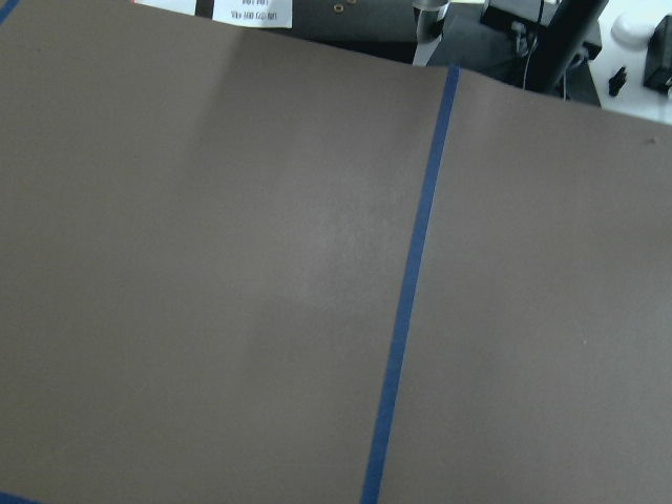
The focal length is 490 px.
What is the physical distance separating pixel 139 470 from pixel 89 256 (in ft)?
0.49

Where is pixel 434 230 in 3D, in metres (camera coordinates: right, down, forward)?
(0.074, -0.015, 0.371)

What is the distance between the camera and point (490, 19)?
553 mm

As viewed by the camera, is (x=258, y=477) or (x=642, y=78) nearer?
(x=258, y=477)

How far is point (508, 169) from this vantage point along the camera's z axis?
39.8cm

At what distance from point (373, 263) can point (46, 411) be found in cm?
23.2

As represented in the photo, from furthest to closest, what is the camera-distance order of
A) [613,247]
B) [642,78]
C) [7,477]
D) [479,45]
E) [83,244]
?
[642,78]
[479,45]
[613,247]
[83,244]
[7,477]

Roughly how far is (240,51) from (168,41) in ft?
0.21

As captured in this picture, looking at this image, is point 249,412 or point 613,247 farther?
point 613,247

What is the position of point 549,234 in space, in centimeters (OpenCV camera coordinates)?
(16.5, -1.2, 37.6)

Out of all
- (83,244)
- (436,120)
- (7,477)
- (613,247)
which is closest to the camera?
(7,477)

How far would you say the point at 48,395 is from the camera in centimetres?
30.4

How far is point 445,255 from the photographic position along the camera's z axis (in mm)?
362

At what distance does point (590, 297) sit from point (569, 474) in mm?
124

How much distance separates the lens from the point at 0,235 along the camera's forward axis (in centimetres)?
34.5

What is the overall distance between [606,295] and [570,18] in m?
0.26

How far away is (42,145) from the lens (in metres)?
0.38

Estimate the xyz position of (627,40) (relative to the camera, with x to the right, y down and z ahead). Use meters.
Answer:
(0.360, -0.261, 0.600)

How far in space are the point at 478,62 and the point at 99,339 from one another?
1.499 ft

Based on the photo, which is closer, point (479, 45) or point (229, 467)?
point (229, 467)

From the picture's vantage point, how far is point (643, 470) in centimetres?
31.0

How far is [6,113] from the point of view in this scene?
0.39 metres

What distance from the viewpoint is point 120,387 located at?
309 millimetres
